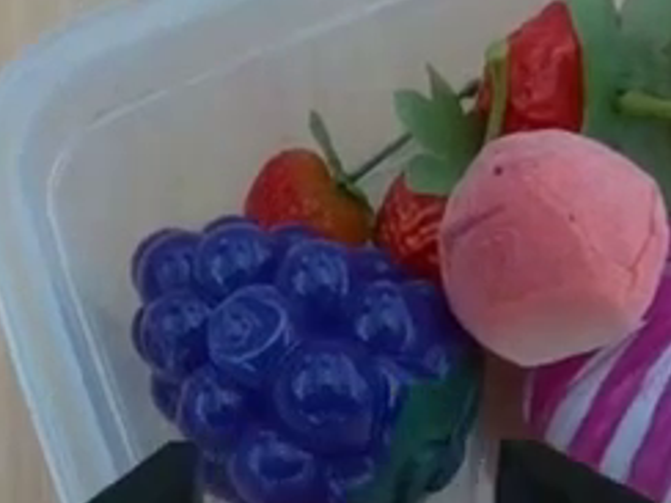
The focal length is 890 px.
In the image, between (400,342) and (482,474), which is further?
(482,474)

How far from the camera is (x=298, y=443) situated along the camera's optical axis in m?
0.118

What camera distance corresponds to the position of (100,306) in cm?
17.1

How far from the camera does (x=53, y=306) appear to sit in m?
0.170

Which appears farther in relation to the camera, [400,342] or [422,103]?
[422,103]

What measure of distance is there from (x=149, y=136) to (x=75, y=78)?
21 millimetres

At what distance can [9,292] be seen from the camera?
0.170 m

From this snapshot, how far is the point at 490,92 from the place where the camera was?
0.500ft

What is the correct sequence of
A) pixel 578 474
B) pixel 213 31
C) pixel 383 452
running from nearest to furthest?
1. pixel 578 474
2. pixel 383 452
3. pixel 213 31

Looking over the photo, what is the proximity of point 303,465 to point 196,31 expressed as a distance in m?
0.109

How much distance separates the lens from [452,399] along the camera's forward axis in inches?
4.92

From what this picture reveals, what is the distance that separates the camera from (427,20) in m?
0.195

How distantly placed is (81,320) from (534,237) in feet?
0.303

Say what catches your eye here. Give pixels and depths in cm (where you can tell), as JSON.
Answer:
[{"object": "clear tupperware", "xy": [39, 100]}, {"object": "peach ball", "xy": [551, 240], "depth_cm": 11.9}]

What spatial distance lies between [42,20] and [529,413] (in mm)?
132

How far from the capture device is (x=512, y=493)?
0.099 m

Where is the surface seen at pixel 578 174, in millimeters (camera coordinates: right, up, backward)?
(32, 10, -123)

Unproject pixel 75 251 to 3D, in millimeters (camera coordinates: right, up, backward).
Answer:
(-52, 0, -175)
